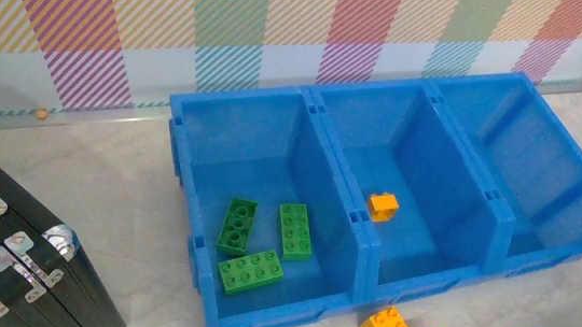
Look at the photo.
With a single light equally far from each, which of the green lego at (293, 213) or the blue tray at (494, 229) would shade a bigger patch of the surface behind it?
the blue tray
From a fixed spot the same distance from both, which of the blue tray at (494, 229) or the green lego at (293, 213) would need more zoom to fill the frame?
the green lego
